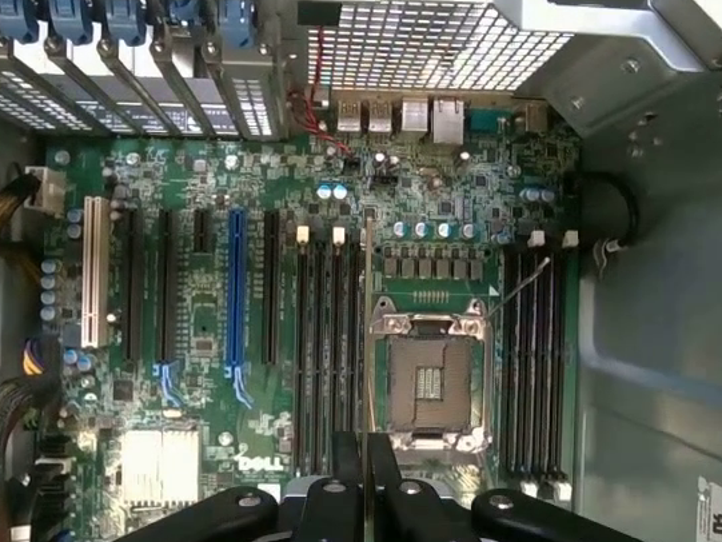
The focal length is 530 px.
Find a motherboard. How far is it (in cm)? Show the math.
Position in the image: (251, 301)
Opposite edges: (62, 345), (574, 309)
Span in the image = sqrt((574 - 62)**2 + (345 - 309)**2) = 513 px
Actual span ~ 30.4 cm
Depth = focal length * actual span / span in the image = 530 * 30.4 / 513 = 31.4 cm
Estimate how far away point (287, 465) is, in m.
0.313
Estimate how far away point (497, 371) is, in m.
0.316
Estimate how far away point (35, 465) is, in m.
0.298
